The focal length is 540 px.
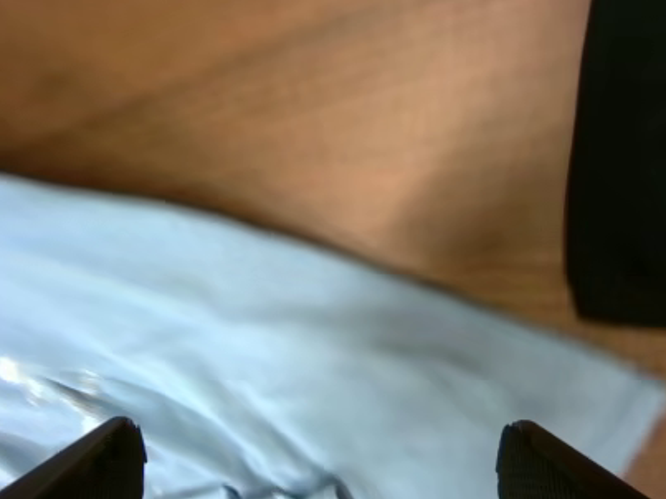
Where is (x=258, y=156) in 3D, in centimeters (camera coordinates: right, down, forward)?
(-3.7, -4.7, 26.8)

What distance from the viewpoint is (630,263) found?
23.3cm

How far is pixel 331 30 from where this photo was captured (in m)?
0.25

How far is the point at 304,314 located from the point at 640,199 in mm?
162

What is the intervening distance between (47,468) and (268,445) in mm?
240

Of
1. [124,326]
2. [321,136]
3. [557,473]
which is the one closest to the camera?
[557,473]

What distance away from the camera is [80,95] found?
11.21 inches

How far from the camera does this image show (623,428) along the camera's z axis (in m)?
0.25

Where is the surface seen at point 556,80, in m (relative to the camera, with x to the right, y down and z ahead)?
(0.095, -0.073, 0.231)

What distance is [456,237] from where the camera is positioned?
253mm

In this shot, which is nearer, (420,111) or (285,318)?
(420,111)

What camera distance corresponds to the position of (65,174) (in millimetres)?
296

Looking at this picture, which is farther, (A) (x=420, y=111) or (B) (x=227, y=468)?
(B) (x=227, y=468)

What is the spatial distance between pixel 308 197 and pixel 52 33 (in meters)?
0.17

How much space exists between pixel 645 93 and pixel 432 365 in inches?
5.98

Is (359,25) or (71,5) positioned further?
(71,5)

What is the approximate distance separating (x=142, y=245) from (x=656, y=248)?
0.25 metres

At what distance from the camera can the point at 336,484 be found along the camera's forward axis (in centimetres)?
29.2

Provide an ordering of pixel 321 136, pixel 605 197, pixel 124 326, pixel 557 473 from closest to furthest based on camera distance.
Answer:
pixel 557 473, pixel 605 197, pixel 321 136, pixel 124 326

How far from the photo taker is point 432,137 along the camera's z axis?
0.812 feet

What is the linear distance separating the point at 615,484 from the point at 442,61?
20.6 cm

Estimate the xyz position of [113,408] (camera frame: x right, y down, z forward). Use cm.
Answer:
(-13.3, 9.6, 31.8)

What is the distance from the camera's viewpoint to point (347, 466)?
28.9cm
